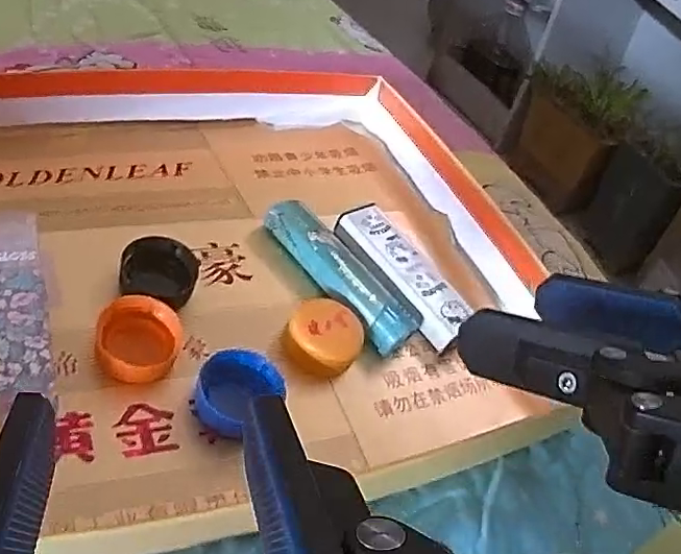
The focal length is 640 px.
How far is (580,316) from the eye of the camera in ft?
0.703

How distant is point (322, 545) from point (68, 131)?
0.912 ft

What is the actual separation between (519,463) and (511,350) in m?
0.100

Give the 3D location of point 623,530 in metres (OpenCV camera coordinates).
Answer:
(0.128, 0.106, 0.244)

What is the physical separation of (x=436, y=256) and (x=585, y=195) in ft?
4.082

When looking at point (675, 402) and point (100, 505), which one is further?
point (100, 505)

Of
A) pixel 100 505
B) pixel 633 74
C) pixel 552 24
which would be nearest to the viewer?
pixel 100 505

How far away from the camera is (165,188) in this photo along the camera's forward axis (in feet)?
0.951

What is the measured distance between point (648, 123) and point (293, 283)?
4.605ft

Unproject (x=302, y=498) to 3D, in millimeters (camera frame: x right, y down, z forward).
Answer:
(-4, 32, 91)

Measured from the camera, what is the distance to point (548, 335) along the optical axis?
0.549 ft

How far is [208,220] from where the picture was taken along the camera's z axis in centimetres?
28.0

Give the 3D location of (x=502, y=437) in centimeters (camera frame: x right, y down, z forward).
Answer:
(6.1, 5.7, 22.6)

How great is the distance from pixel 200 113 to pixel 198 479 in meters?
0.210

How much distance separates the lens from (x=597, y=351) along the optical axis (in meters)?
0.149

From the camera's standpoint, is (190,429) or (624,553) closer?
(190,429)

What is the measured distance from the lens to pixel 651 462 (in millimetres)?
118

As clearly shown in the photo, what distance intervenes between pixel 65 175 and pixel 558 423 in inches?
9.62

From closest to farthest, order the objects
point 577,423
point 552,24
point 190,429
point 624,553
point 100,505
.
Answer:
1. point 100,505
2. point 190,429
3. point 624,553
4. point 577,423
5. point 552,24

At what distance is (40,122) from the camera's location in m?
0.292

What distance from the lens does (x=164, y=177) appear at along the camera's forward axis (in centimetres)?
29.7

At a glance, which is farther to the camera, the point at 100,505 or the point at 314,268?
the point at 314,268

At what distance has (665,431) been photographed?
11.5 cm
